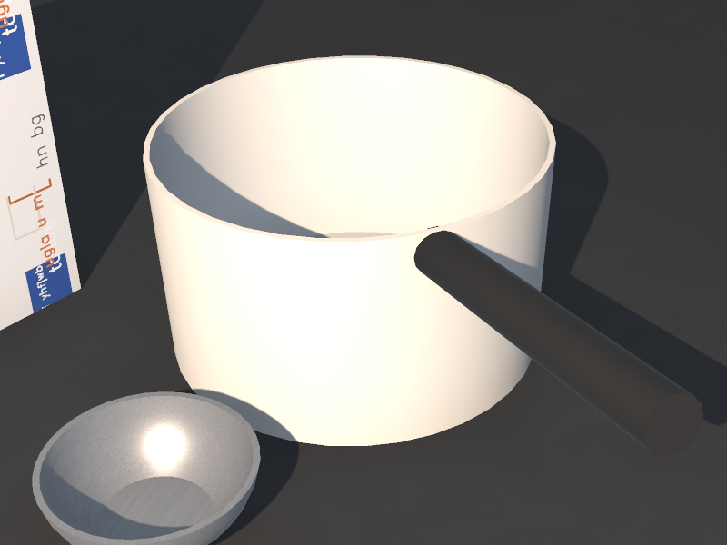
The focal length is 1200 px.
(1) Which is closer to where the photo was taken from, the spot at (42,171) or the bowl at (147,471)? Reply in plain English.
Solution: Between the spot at (42,171) and the bowl at (147,471), the one closer to the camera is the bowl at (147,471).
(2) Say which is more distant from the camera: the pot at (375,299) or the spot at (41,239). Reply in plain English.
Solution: Of the pot at (375,299) and the spot at (41,239), the one farther from the camera is the spot at (41,239).
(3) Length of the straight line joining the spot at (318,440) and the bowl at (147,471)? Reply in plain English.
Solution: The segment joining the spot at (318,440) and the bowl at (147,471) has a length of 8.1 cm.
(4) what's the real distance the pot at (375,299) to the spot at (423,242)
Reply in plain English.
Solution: In the real scene, the pot at (375,299) and the spot at (423,242) are separated by 3.4 cm, point to point.
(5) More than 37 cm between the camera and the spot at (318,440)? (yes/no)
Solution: Yes
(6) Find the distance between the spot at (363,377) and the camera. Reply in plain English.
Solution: The z-distance from the camera to the spot at (363,377) is 54.2 cm.
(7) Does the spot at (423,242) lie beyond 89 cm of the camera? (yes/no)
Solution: No
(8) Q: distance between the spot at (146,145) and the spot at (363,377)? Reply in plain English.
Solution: Measured point to point, the spot at (146,145) and the spot at (363,377) are 15.6 cm apart.
